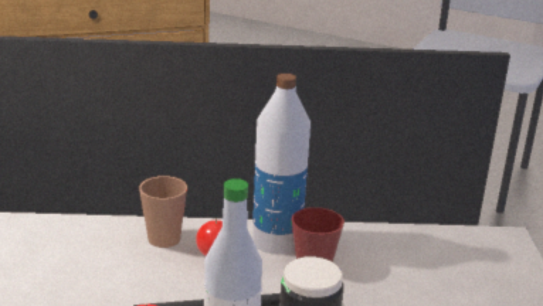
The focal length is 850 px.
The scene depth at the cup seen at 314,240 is 1.4 m.
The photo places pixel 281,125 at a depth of 1.4 m.
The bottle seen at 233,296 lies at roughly 1.1 m from the camera.
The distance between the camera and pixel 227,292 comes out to 1.1 m.
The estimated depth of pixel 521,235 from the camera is 1.6 m.
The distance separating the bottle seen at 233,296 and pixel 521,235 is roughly 0.7 m.
